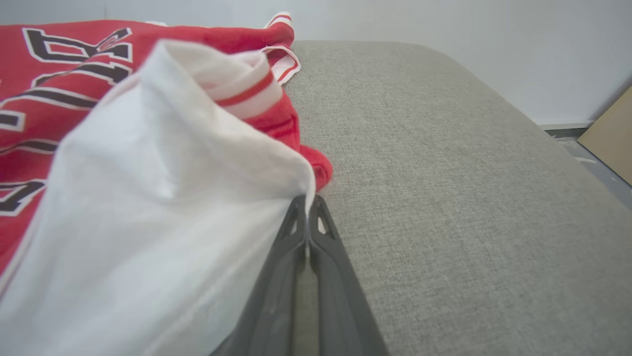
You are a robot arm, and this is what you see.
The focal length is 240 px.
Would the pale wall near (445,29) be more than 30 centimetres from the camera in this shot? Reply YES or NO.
YES.

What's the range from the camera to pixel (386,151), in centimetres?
It's roughly 15.3 centimetres from the lens.

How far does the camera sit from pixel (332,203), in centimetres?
Close to 12.4 centimetres.

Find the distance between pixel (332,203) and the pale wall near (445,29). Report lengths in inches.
I get 21.4 inches.

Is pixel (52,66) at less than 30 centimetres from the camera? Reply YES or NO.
YES.

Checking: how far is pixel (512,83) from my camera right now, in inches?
The depth is 23.9 inches.

